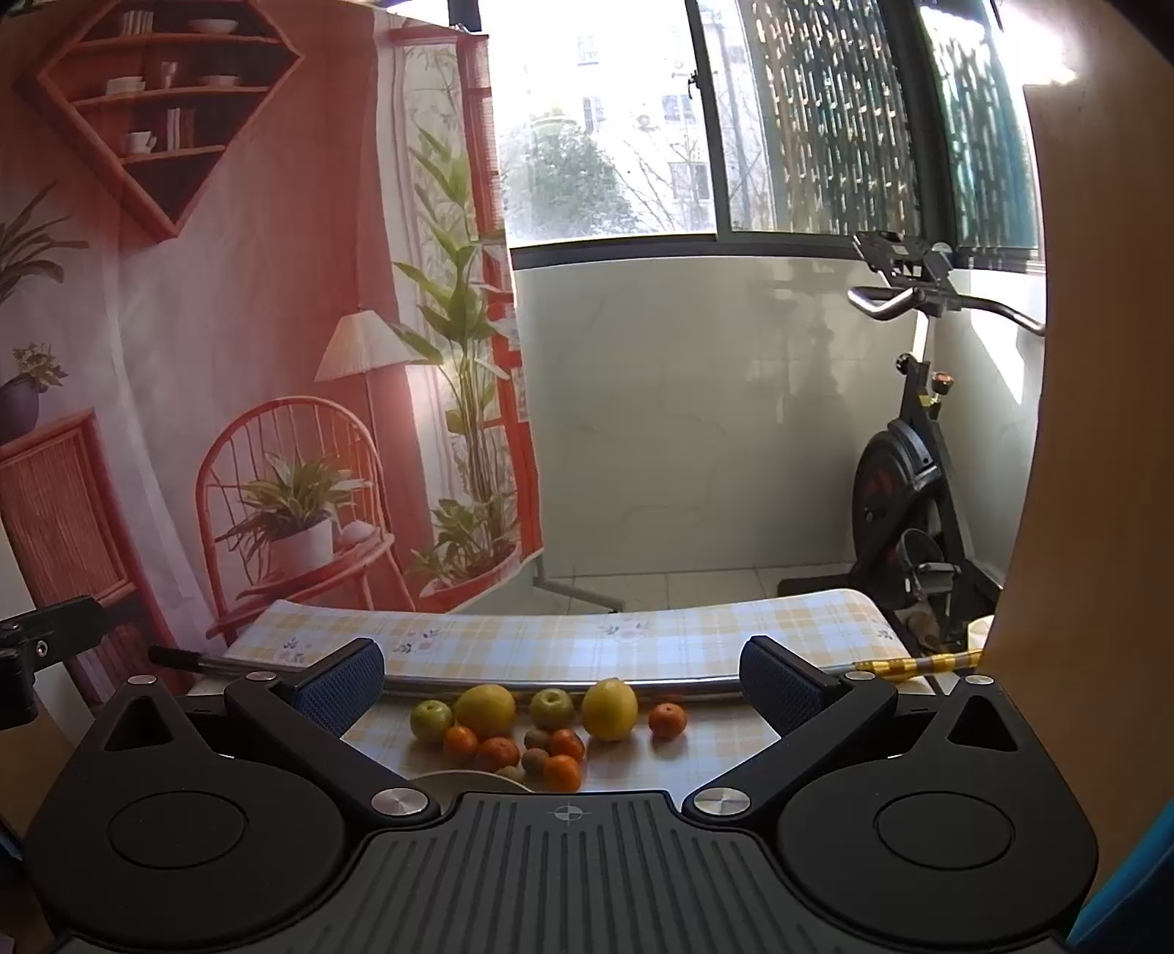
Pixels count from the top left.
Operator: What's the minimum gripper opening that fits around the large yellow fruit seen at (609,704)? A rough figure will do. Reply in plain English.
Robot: 5cm wide.
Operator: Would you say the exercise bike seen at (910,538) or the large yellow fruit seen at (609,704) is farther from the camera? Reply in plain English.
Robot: It's the exercise bike.
